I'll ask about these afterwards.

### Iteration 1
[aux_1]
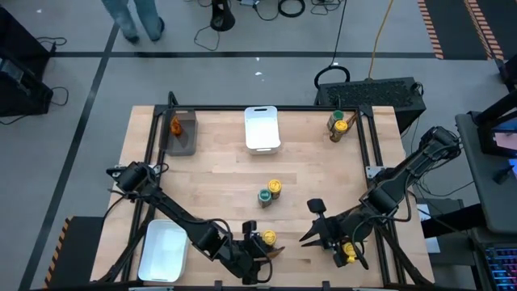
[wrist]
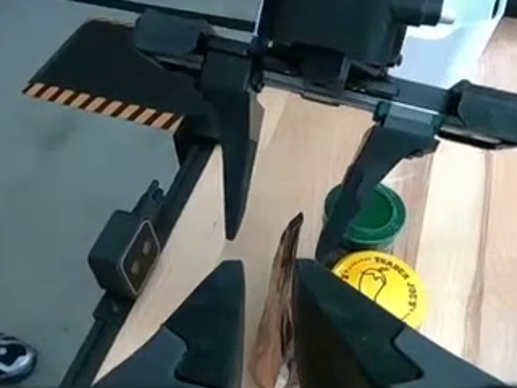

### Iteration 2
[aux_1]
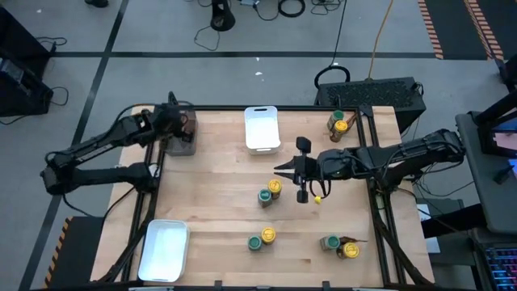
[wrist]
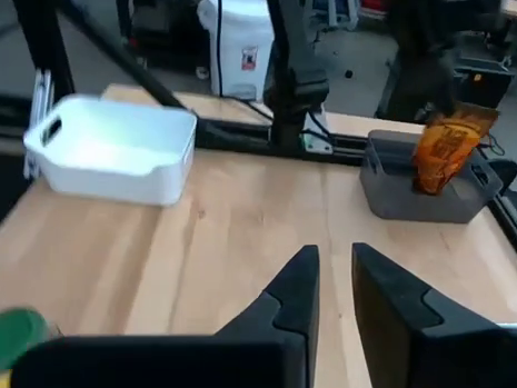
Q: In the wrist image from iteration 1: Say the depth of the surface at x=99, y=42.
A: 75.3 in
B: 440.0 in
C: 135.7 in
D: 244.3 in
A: A
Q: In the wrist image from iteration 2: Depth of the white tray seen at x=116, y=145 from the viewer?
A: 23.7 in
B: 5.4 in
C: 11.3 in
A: A
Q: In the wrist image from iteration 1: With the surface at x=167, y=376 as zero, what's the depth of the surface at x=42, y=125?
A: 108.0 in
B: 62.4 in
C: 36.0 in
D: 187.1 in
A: B
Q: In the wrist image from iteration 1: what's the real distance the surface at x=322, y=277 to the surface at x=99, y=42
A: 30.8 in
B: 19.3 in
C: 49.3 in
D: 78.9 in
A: D
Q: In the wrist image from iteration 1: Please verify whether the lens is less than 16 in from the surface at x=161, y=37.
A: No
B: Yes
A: B
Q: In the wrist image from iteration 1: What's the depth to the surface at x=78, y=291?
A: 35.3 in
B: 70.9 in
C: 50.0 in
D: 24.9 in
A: C
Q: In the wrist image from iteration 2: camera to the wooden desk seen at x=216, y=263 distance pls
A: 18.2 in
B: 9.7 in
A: A
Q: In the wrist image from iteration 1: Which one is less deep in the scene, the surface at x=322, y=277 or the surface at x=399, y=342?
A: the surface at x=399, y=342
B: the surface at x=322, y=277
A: A
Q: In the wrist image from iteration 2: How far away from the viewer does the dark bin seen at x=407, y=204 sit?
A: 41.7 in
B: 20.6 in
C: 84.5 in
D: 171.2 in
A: B
